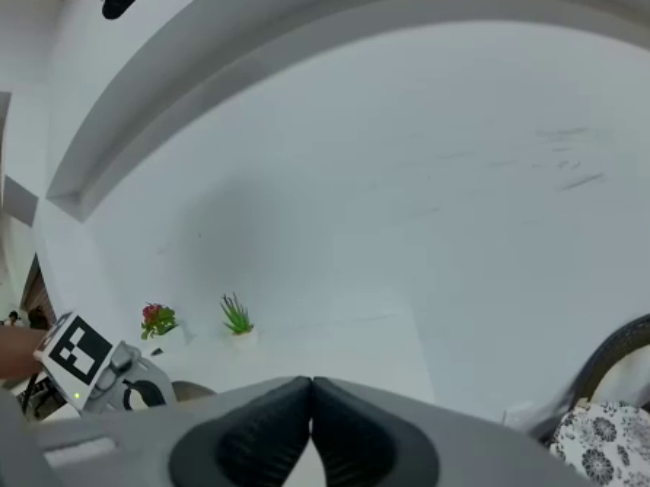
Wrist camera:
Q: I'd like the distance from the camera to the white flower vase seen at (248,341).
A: 465 mm
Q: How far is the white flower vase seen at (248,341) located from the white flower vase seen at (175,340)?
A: 280 mm
